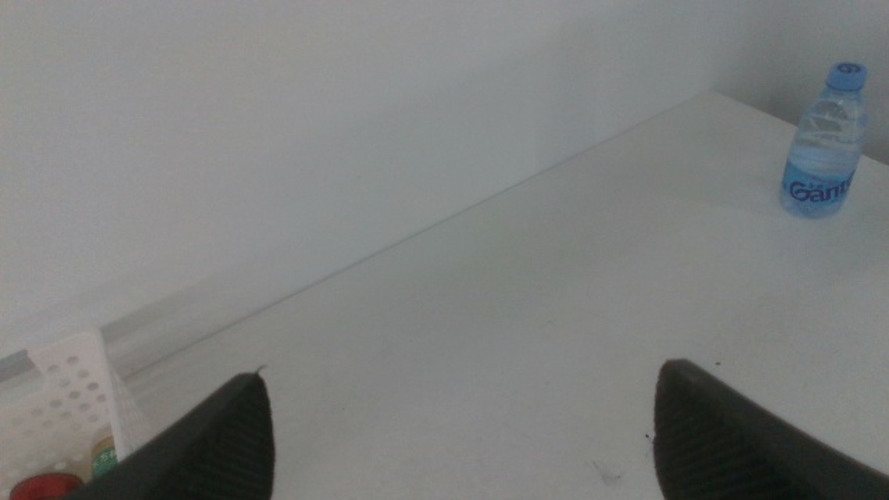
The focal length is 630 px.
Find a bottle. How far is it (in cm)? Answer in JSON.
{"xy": [828, 139], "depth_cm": 61.7}
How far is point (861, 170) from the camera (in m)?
0.712
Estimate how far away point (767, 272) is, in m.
0.624
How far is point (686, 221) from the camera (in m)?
0.696
